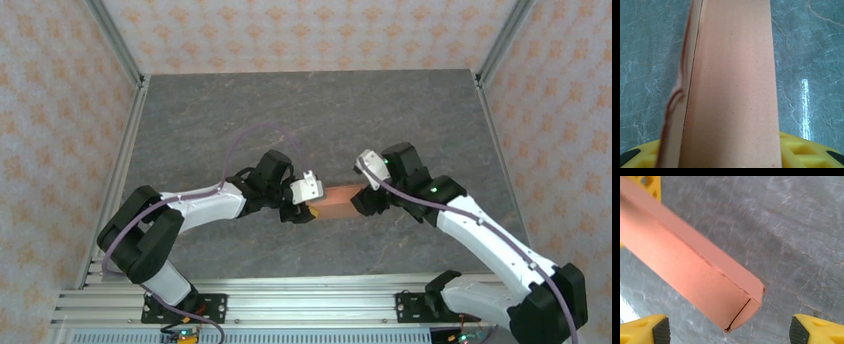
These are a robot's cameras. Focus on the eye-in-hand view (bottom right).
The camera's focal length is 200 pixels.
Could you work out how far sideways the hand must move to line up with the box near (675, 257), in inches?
1.4 inches left.
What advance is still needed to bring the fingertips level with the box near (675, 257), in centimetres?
4.3 centimetres.
